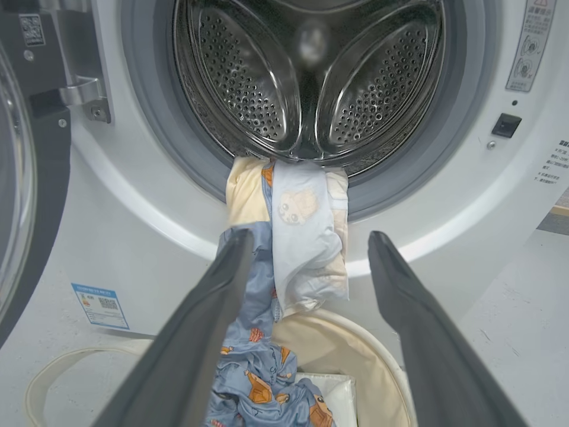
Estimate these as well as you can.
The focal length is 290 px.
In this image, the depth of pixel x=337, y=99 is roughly 62 centimeters.
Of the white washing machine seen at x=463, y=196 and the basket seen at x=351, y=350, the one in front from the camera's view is the white washing machine.
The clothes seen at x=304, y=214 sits 34 centimeters from the camera.
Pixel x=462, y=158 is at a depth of 29 centimeters.
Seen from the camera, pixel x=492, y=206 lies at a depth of 30 centimeters.
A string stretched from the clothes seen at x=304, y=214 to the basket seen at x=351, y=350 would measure 21 centimeters.
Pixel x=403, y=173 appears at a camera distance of 32 centimeters.
